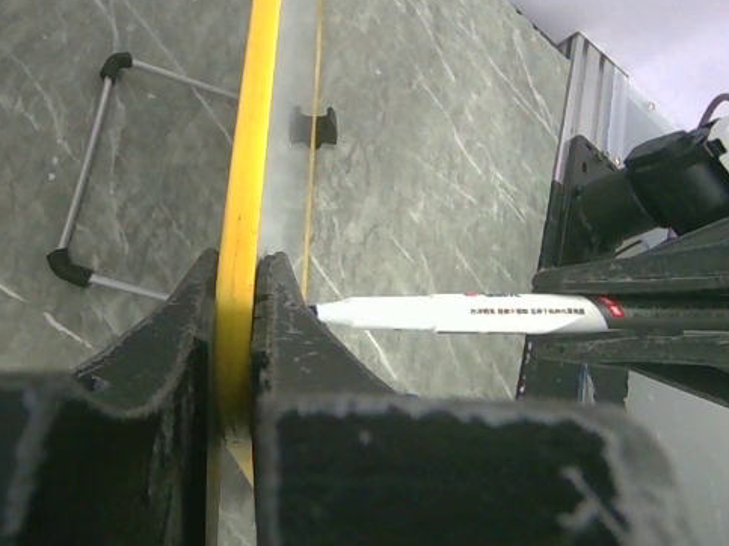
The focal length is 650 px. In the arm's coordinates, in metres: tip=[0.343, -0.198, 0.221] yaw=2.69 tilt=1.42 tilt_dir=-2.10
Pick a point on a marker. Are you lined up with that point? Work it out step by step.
Marker: pixel (430, 312)
Going straight down, the gripper lands at: (41, 413)
Offset right in the picture ≈ 0.046 m
Offset up in the picture ≈ -0.007 m (as if seen from straight overhead; perspective puts the point's pixel above the landing spot)
Picture right, in the arm's axes = (cos(yaw), sin(yaw)) = (cos(2.69), sin(2.69)) = (-0.900, 0.436)
Picture up, in the arm's axes = (-sin(yaw), cos(yaw)) = (-0.436, -0.900)
Move = offset right × picture right + offset up × picture up = 0.046 × (-0.900, 0.436) + (-0.007) × (-0.436, -0.900) = (-0.038, 0.026) m
Target = tip + move = (0.343, -0.198) + (-0.038, 0.026) = (0.305, -0.172) m
Distance to move = √((-0.038)² + 0.026²) = 0.046 m
Lined up (within 0.02 m)? 0.046 ≥ 0.02, so no
